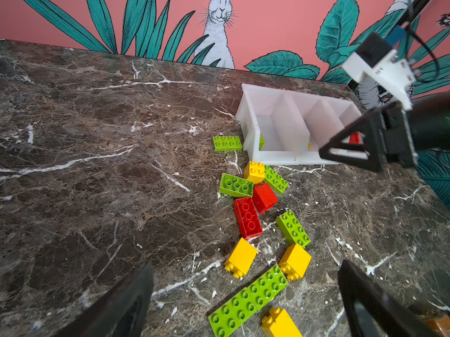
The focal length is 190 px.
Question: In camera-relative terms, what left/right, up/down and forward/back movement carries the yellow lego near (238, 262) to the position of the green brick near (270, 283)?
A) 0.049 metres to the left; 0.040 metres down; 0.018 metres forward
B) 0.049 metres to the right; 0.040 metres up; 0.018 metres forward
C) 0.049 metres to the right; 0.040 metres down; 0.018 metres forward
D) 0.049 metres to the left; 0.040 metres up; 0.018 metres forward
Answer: C

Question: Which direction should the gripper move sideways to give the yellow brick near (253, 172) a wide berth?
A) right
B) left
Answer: B

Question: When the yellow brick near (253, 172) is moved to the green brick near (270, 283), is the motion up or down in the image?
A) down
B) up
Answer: A

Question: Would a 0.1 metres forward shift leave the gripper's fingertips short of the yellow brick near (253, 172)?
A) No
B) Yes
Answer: B

